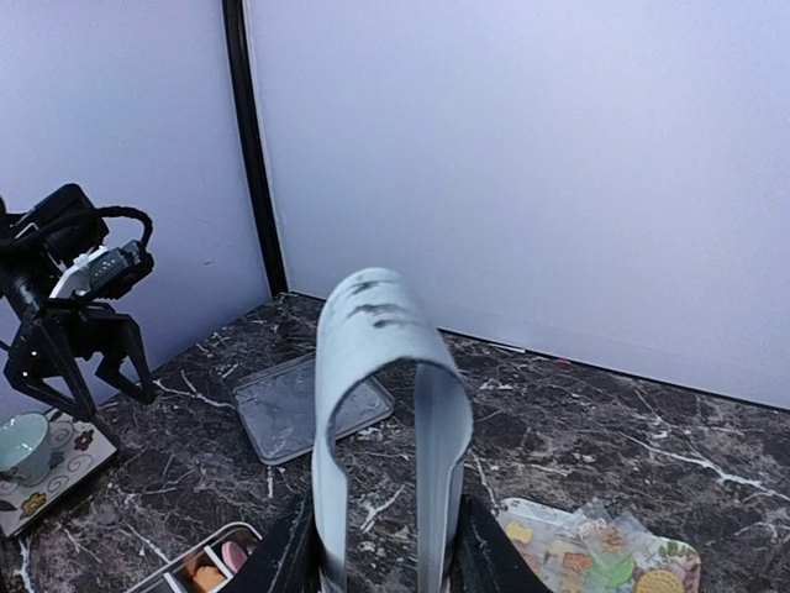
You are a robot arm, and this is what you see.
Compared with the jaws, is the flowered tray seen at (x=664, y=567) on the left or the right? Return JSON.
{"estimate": "right"}
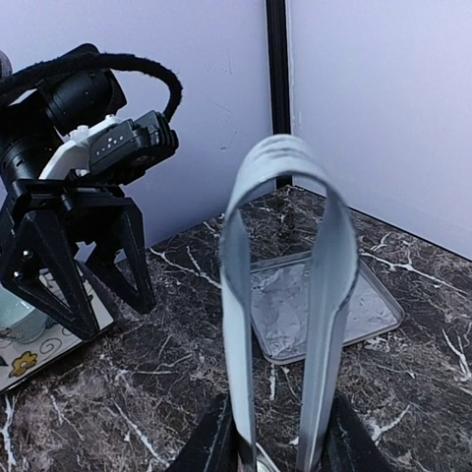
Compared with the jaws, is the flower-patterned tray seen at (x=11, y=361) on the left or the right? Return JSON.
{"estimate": "left"}
